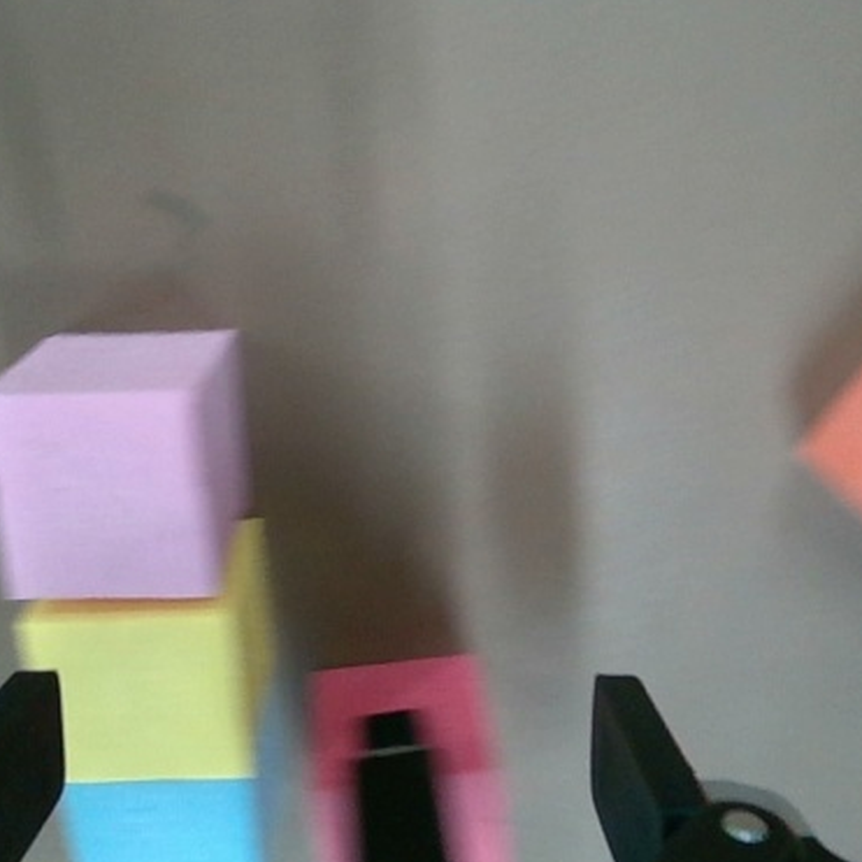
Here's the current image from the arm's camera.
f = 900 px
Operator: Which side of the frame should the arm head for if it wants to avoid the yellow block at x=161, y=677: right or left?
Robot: right
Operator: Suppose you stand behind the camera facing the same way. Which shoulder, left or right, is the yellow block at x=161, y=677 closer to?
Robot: left
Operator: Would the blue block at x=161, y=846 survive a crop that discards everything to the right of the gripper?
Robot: yes
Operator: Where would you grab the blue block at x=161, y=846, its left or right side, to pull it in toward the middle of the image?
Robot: right
